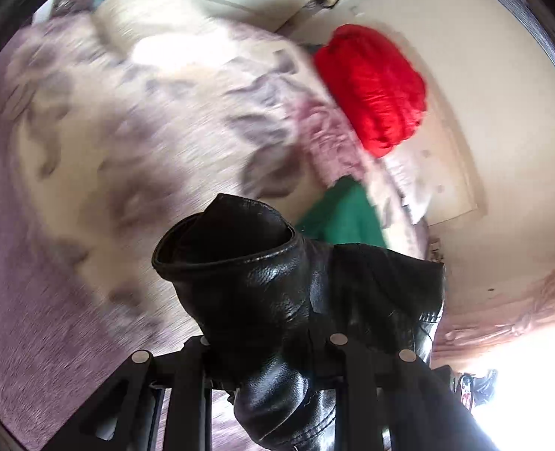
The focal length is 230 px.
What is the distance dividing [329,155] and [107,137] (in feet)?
1.803

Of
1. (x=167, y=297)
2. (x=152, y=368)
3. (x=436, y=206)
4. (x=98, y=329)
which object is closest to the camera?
(x=152, y=368)

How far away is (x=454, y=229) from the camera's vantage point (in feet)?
4.129

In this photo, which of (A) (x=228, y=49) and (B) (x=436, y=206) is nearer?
(A) (x=228, y=49)

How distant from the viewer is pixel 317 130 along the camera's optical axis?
2.058 feet

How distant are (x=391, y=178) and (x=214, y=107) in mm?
954

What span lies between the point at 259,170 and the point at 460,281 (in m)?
1.887

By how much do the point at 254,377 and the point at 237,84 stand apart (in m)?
0.537

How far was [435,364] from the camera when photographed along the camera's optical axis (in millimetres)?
959

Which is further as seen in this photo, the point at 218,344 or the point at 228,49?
the point at 228,49

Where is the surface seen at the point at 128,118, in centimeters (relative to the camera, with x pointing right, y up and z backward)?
(-21.4, 16.0, -25.6)

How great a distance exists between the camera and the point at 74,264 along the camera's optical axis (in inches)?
6.77

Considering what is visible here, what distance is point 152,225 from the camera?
0.817 feet

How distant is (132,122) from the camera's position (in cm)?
26.0

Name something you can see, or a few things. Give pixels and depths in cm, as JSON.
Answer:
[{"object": "bed", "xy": [140, 132], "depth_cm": 26.5}, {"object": "black leather jacket", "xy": [292, 296], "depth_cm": 8.1}]

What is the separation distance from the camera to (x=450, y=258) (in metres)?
1.362

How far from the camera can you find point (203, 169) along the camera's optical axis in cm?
32.3

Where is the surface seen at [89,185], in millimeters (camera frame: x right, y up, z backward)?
(-222, 51, -202)
